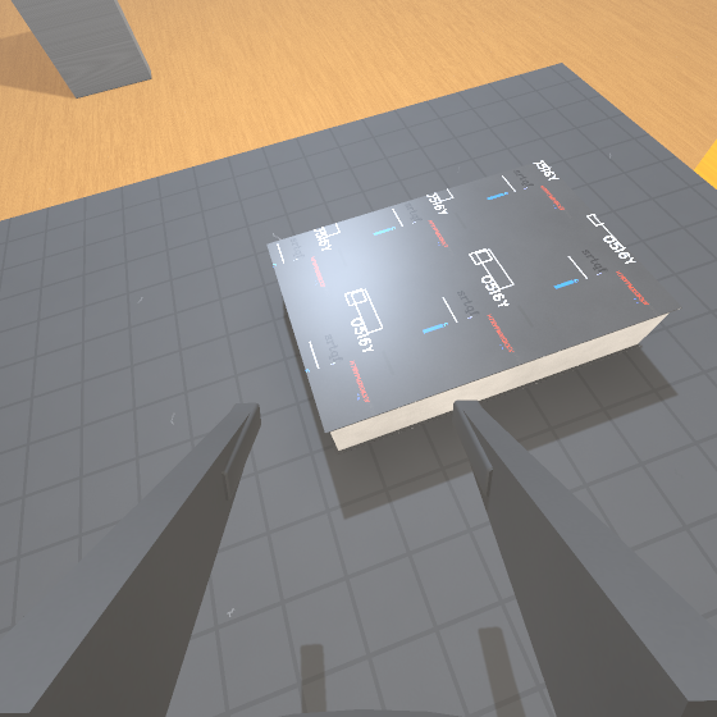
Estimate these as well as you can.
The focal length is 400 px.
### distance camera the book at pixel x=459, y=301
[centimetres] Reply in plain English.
It's about 20.1 centimetres away.

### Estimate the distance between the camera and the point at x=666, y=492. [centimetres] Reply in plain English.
Roughly 18.3 centimetres.

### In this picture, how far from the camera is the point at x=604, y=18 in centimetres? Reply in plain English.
I'd say 190.3 centimetres.

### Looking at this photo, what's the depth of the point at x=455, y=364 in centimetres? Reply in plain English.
Roughly 18.4 centimetres.

